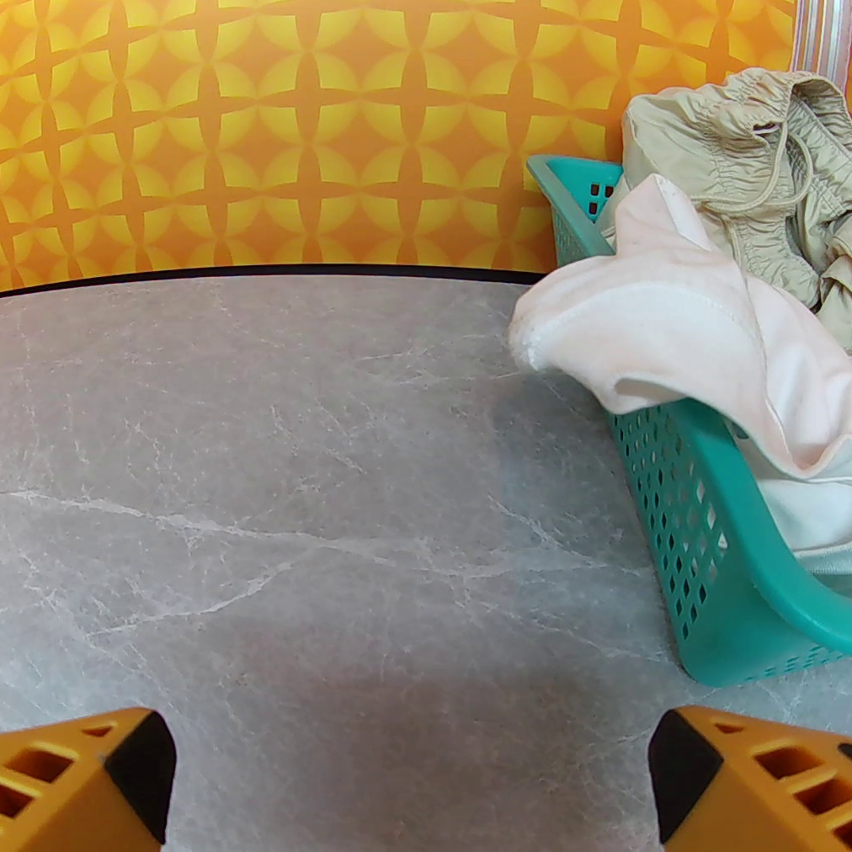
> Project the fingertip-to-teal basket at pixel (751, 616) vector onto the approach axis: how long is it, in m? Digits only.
0.041
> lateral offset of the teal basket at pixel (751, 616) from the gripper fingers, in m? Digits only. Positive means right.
0.100
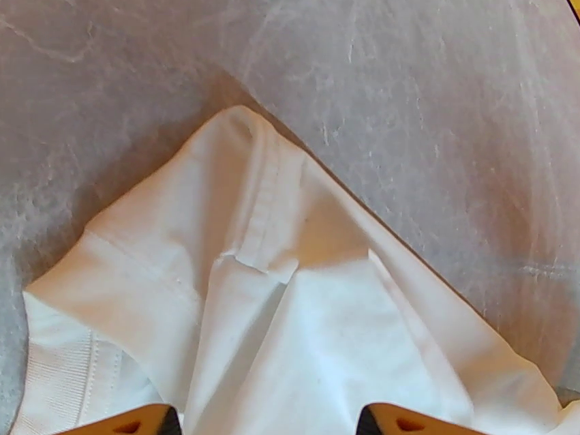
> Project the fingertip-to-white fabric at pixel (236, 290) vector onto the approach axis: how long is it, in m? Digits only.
0.057
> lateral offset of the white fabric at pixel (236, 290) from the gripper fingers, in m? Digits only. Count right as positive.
0.001
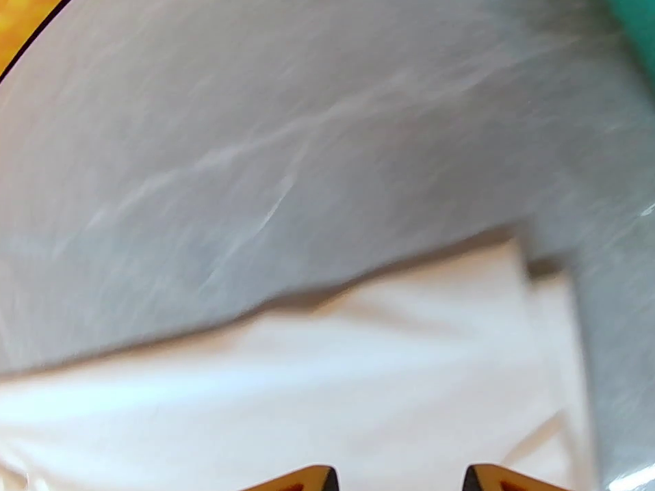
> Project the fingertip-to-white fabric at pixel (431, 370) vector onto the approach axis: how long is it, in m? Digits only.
0.077
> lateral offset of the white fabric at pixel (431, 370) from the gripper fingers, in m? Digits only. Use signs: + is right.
0.014
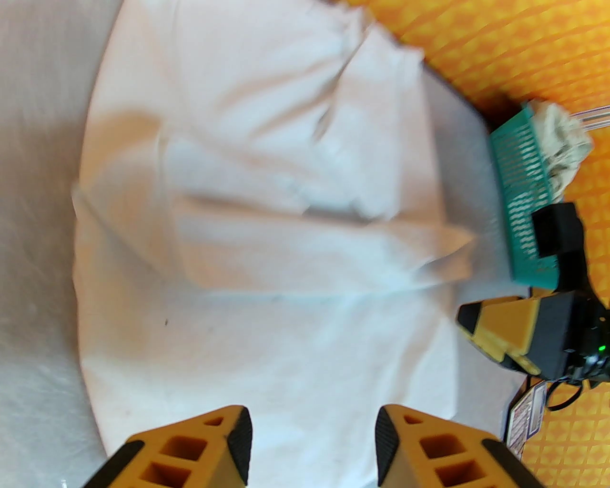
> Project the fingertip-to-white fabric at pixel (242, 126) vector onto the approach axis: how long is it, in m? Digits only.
0.139
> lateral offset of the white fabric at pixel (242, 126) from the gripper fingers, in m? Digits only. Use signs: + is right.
-0.028
